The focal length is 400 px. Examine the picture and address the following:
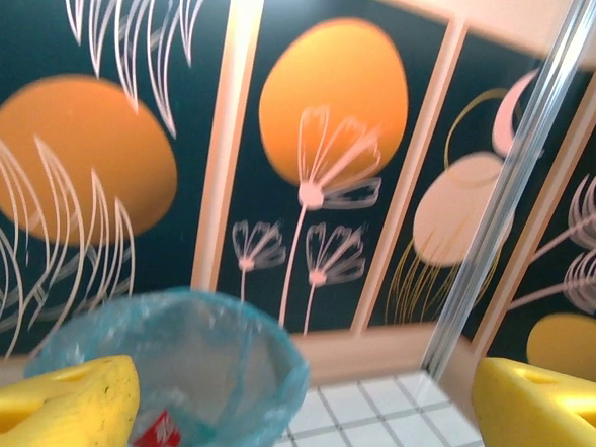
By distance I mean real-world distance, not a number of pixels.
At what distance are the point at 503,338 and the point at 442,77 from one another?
0.56 m

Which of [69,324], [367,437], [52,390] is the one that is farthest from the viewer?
[367,437]

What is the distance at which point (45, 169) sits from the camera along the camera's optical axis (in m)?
0.51

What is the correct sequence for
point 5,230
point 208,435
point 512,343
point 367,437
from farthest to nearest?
point 512,343 → point 367,437 → point 208,435 → point 5,230

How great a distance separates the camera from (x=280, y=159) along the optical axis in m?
0.63

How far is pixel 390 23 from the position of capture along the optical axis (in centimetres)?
60.7

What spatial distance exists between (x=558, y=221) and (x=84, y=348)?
81.6cm

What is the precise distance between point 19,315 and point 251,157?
41.0 centimetres

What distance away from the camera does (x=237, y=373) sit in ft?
1.79

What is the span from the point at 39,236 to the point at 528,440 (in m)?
0.61

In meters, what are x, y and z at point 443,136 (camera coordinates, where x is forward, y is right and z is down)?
(0.735, 0.268, -0.161)

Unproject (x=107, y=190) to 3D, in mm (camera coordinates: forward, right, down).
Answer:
(553, -263, -45)

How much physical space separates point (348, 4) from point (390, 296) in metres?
0.57

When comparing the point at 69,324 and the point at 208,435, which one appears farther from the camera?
the point at 208,435

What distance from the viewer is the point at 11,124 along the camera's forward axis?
480 millimetres

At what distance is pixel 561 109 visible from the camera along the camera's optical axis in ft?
2.50

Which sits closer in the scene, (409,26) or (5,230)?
(5,230)

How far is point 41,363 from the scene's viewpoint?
389 mm

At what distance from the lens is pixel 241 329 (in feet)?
1.75

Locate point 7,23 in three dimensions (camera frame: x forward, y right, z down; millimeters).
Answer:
(442, -319, -220)

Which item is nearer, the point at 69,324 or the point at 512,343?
the point at 69,324

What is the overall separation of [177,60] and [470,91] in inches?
19.86

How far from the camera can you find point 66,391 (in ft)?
0.24
